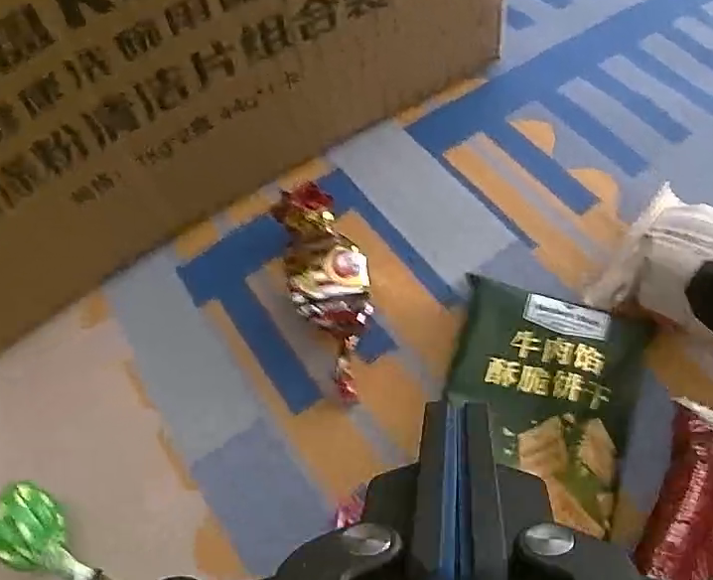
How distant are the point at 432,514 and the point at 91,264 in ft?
0.454

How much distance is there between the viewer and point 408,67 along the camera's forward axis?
18.4cm

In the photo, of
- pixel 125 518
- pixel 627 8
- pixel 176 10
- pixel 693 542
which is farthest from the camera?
pixel 627 8

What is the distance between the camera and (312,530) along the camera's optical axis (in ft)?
0.464

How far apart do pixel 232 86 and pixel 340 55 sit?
33 mm

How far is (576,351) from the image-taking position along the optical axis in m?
0.137

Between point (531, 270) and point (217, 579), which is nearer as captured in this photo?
point (217, 579)

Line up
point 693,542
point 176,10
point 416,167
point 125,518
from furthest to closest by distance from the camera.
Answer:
1. point 416,167
2. point 125,518
3. point 176,10
4. point 693,542

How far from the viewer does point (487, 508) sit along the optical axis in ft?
0.270

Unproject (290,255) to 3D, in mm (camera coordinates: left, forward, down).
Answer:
(18, 162, -9)

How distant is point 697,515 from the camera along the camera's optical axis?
0.110 metres

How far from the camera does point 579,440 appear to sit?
0.420 ft

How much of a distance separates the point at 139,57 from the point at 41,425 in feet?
0.365

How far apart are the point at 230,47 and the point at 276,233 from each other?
2.39 inches

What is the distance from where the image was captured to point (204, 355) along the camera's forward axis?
6.71 inches

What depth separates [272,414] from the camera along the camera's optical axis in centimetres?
15.8

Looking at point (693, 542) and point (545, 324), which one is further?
point (545, 324)

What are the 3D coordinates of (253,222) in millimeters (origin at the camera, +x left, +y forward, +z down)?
(33, 190, -21)

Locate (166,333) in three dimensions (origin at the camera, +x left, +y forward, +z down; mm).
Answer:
(57, 176, 13)

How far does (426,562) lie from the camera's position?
0.240 ft

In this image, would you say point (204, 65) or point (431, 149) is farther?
point (431, 149)

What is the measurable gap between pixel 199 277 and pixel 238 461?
59 mm

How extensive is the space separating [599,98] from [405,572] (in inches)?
6.96
